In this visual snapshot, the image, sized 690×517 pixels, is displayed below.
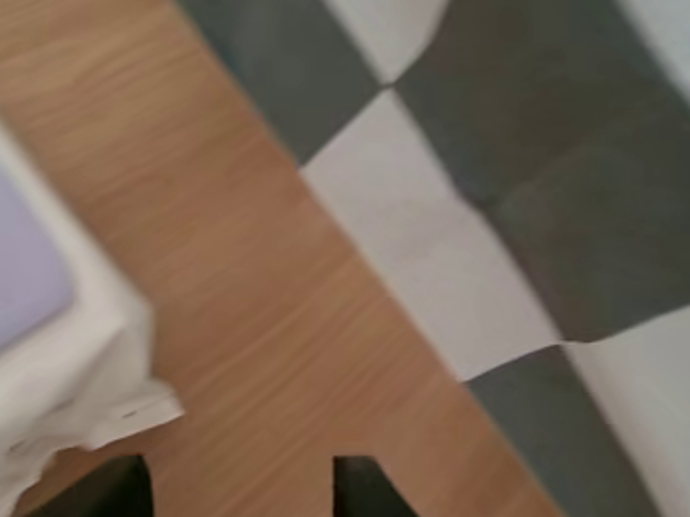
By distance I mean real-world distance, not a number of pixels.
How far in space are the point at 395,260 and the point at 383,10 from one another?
140 millimetres

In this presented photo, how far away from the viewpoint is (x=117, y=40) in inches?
16.63

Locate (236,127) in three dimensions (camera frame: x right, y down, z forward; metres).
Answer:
(-0.062, -0.075, 0.440)

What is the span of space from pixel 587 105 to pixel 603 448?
0.634ft

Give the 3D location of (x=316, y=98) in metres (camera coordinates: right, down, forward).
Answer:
(-0.016, -0.087, 0.421)

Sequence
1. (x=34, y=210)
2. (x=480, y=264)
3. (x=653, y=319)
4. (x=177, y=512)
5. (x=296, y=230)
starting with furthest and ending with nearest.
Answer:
1. (x=296, y=230)
2. (x=480, y=264)
3. (x=177, y=512)
4. (x=653, y=319)
5. (x=34, y=210)

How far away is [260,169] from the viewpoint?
438 mm

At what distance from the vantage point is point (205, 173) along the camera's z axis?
41.9 centimetres

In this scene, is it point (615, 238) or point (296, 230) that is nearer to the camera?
point (615, 238)

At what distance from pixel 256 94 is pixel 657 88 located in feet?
0.815

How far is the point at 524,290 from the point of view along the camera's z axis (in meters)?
0.385

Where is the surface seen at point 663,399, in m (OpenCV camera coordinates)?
(0.139, 0.062, 0.337)

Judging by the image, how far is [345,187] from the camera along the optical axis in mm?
435

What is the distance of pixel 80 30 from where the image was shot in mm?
413

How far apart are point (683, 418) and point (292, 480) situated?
0.183 m

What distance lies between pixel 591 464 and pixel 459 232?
0.468 feet

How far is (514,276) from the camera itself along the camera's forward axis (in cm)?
38.5

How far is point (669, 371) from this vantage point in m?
0.325

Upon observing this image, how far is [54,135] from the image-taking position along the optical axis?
0.384m

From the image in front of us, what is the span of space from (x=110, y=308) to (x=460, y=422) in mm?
227

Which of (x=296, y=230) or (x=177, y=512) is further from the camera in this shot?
(x=296, y=230)

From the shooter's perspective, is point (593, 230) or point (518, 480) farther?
point (518, 480)

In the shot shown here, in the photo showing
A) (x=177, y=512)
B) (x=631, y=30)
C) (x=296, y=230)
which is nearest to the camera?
(x=631, y=30)
